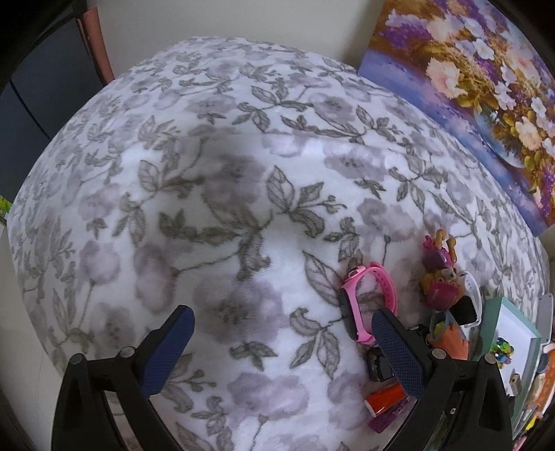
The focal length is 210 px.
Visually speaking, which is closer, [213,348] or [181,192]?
[213,348]

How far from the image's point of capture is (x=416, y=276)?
0.18m

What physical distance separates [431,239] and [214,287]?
0.21 metres

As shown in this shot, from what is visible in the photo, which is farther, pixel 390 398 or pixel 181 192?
pixel 181 192

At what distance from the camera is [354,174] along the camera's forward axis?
0.688 ft

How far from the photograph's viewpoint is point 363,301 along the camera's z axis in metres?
0.17

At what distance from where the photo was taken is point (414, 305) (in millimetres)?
172

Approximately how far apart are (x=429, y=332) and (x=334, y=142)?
0.702 feet

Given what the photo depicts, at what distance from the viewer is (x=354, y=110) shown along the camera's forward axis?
0.815 ft

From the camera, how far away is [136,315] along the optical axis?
0.15 meters

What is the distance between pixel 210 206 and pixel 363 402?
0.744ft

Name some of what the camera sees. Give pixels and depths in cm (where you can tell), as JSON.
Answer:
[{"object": "pink wristband", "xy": [359, 301]}, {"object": "floral grey-and-white blanket", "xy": [207, 173], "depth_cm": 19.5}, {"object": "orange box", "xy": [385, 399], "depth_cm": 12.4}]

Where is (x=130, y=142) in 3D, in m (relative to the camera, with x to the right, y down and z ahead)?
(-0.198, -0.133, 0.205)

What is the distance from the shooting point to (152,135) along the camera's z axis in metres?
0.21

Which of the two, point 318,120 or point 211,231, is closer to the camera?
point 211,231

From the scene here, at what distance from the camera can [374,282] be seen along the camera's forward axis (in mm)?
176

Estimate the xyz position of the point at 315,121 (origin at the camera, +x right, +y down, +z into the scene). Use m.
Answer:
(0.042, -0.153, 0.232)

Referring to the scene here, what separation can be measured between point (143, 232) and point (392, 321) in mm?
207
